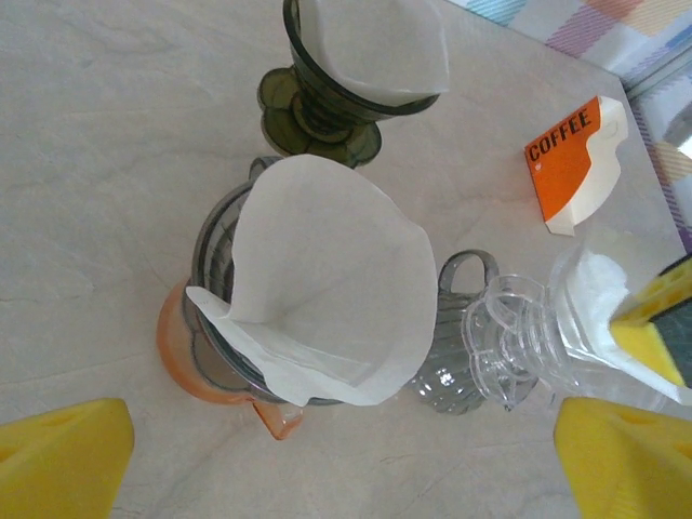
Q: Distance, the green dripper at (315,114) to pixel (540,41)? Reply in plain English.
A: Approximately 634 mm.
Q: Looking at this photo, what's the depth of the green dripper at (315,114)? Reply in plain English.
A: 275 mm from the camera.
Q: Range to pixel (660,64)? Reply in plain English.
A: The depth is 776 mm.
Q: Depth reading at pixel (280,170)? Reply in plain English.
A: Around 177 mm.
